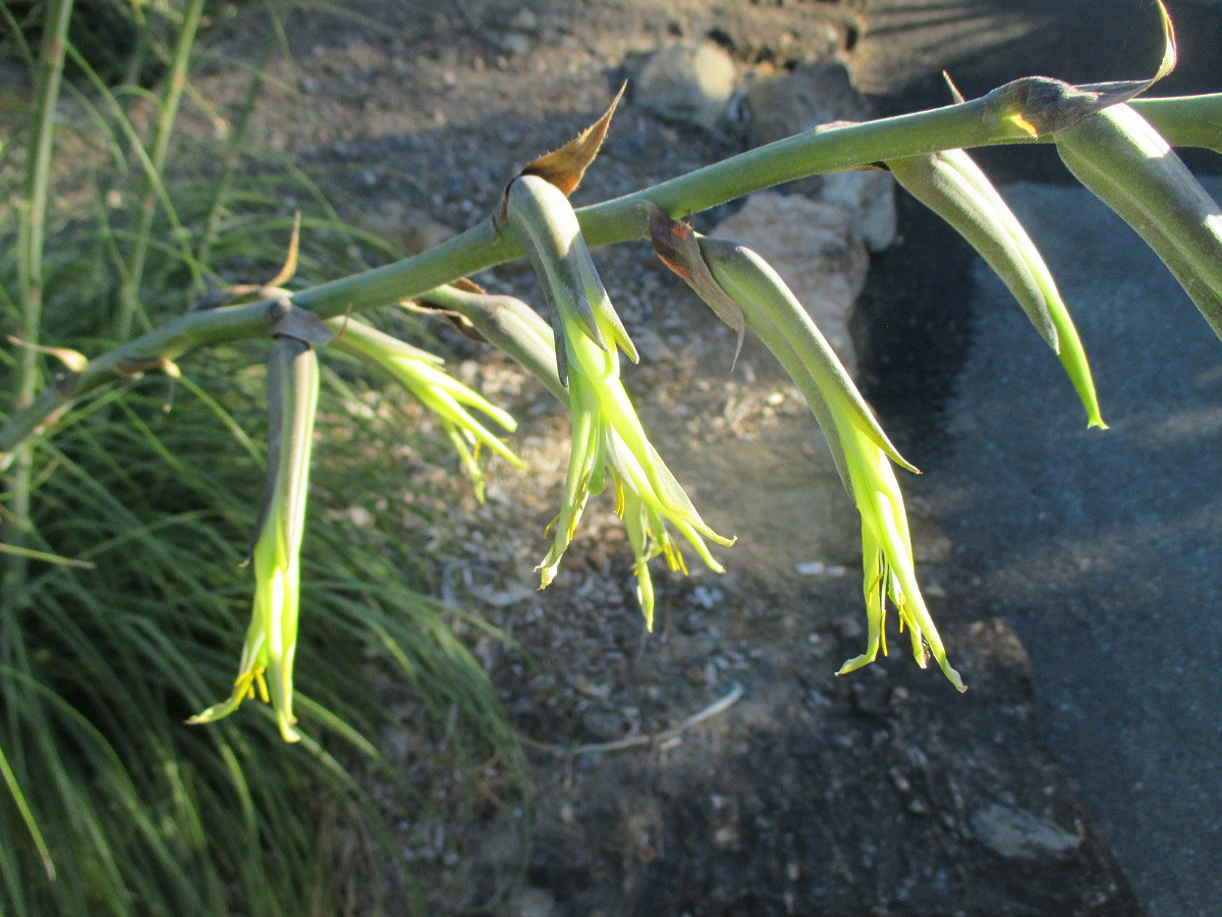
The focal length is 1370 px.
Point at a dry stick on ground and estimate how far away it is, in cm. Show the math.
Location: (647, 736)
Edges: (526, 744), (741, 695)
Size in the image = √((741 − 526)² + (744 − 695)²) = 221 px
Physical size ≈ 22.0 cm
Depth = focal length × physical size / size in the image = 1370 × 22.0 / 221 = 136.4 cm
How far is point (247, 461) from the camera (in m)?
1.369
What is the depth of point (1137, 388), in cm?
91.1
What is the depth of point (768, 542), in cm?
159.7
